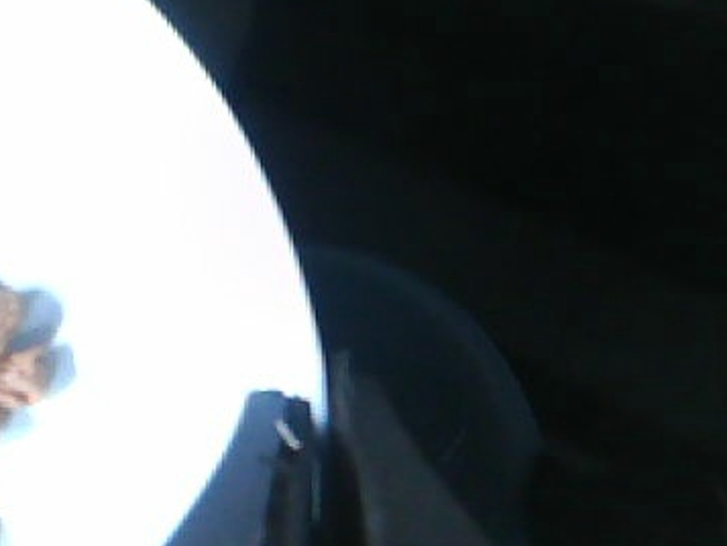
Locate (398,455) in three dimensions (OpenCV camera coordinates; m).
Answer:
(0.003, 0.017, 0.096)

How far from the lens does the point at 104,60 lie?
0.422ft

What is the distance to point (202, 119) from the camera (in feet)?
0.407

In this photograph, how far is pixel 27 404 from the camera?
0.137 m

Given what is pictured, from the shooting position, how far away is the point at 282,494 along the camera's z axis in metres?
0.090

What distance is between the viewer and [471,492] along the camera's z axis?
0.736 ft

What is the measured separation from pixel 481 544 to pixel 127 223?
7.0 centimetres

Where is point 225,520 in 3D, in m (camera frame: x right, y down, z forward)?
(-0.012, 0.021, 0.085)

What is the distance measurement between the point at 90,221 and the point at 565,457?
0.127m

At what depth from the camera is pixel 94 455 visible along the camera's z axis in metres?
0.137

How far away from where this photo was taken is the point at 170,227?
131mm

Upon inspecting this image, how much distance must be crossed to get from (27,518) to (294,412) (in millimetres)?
56

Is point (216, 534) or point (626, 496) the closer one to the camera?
point (216, 534)

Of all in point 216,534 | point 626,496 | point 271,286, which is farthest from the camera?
point 626,496

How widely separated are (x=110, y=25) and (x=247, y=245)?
0.113ft

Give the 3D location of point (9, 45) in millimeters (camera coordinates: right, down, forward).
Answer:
(-49, -31, 133)

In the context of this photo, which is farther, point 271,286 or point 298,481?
point 271,286

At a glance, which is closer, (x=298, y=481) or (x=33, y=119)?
(x=298, y=481)

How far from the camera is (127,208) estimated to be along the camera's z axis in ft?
0.434

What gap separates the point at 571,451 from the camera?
22.2cm

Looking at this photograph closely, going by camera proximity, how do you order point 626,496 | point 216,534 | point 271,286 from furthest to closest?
point 626,496 > point 271,286 > point 216,534

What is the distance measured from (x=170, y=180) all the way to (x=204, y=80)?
0.015 meters

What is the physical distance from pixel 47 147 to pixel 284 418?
5.6 cm
